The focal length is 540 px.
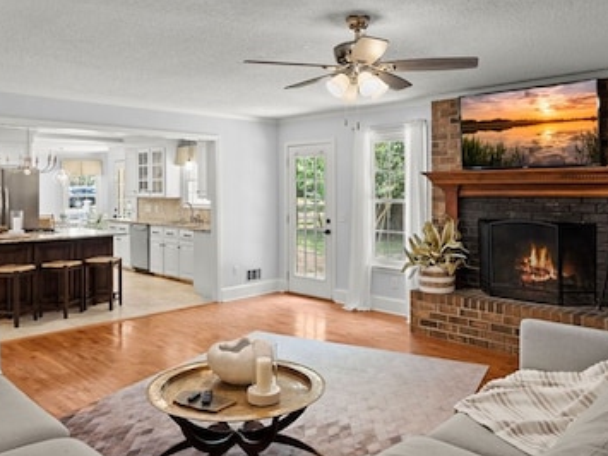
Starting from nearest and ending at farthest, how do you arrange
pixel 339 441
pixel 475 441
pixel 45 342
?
pixel 475 441 < pixel 339 441 < pixel 45 342

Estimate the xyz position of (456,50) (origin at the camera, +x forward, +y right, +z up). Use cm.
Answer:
(380, 110, 127)

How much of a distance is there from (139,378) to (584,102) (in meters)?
4.25

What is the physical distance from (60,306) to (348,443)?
4560 mm

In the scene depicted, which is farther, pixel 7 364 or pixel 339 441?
pixel 7 364

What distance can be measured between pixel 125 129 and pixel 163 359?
106 inches

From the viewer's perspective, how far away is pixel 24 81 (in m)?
4.88

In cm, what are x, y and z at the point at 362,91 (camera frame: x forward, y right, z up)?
(313, 34, 80)

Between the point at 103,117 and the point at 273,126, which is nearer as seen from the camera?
the point at 103,117

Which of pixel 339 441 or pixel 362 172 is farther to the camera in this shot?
pixel 362 172

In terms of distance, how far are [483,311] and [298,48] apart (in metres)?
2.87

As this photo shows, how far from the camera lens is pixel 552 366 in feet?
8.55

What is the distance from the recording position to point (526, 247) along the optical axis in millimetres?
4999

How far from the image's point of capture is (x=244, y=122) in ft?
23.3

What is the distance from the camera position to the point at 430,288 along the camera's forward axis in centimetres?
531

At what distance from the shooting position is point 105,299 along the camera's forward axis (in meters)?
6.76

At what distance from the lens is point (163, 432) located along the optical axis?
10.5 feet

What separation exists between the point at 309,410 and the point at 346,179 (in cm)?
369

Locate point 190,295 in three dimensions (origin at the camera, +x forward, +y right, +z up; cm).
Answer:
(743, -151, -90)

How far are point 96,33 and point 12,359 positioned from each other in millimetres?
2906

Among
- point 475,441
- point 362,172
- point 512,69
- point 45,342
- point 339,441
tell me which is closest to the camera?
point 475,441

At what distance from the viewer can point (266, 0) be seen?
9.32 ft

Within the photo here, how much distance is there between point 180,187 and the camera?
9121 millimetres
